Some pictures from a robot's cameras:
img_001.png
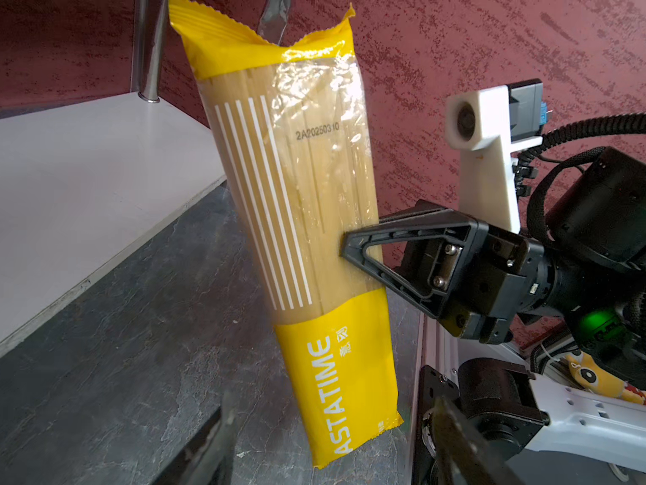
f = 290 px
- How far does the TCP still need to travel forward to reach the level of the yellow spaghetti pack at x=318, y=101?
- 4.0 inches
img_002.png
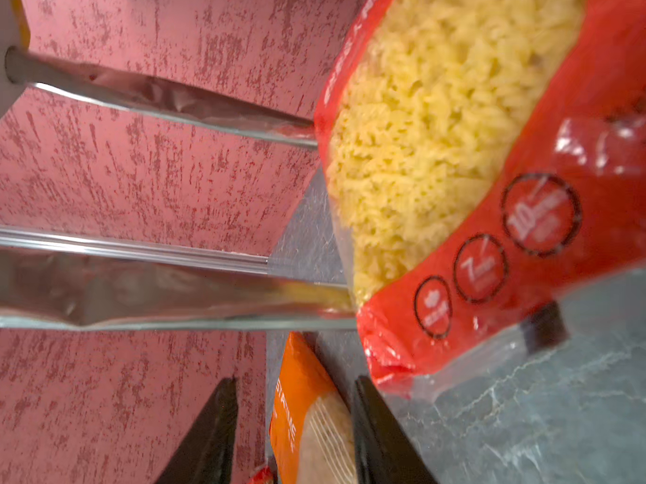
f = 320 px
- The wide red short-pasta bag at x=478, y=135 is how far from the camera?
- 4.4 inches
